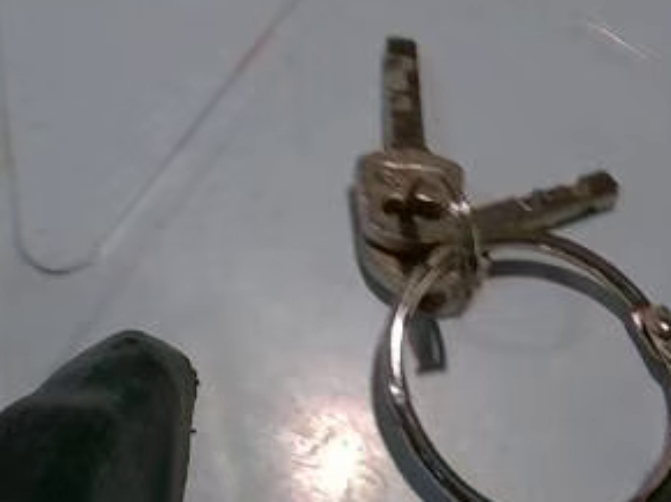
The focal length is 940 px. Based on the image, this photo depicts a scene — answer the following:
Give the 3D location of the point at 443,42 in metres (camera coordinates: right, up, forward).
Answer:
(0.016, 0.031, 0.144)

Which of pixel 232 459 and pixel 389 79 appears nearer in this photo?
pixel 232 459

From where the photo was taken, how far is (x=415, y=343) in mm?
116

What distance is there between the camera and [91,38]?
0.136 m

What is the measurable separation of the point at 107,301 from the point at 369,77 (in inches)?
1.99

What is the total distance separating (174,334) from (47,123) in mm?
35

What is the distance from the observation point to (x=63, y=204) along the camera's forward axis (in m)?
0.120

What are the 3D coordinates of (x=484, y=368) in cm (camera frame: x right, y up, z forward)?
(1.8, -1.5, 11.5)

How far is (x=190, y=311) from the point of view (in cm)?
11.5

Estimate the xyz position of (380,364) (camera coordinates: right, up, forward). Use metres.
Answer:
(0.005, -0.014, 0.113)

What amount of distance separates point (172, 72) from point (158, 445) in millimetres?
62

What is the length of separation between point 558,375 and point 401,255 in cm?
2.5

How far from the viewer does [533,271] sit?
12.3 centimetres

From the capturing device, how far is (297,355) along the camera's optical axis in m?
0.113

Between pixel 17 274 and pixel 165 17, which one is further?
pixel 165 17

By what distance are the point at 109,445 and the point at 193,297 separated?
39mm

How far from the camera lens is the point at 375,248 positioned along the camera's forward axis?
0.121m

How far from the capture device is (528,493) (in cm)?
10.6

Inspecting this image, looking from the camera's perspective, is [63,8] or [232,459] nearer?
[232,459]

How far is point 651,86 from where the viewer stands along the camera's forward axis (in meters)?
0.145

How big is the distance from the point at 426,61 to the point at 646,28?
0.129 ft
